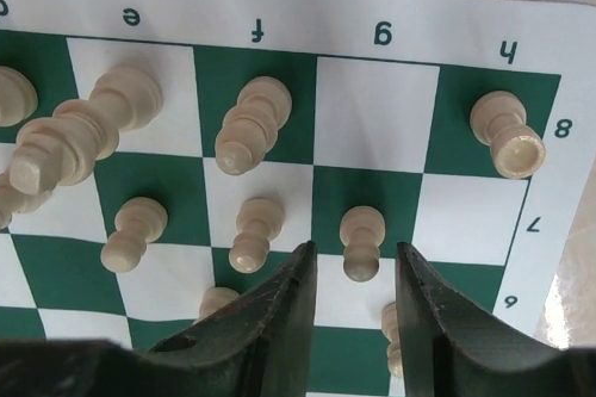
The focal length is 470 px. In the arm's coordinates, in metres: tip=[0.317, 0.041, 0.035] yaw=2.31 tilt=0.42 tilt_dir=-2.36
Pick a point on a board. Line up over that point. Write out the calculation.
Board: pixel (385, 69)
Spot straight below the gripper: (356, 253)
Offset right in the image ≈ 0.008 m
Offset up in the image ≈ 0.055 m
Image right, in the arm's axes = (cos(yaw), sin(yaw)) = (cos(2.31), sin(2.31)) = (-0.674, 0.739)
Image up, in the arm's axes = (-sin(yaw), cos(yaw)) = (-0.739, -0.674)
Move = offset right * image right + offset up * image up = 0.008 * (-0.674, 0.739) + 0.055 * (-0.739, -0.674) = (-0.046, -0.031) m
Goal = tip + move = (0.317, 0.041) + (-0.046, -0.031) = (0.271, 0.010) m
Distance to move = sqrt((-0.046)^2 + (-0.031)^2) = 0.055 m
Lined up to begin with (within 0.02 m)? 0.055 >= 0.02, so no
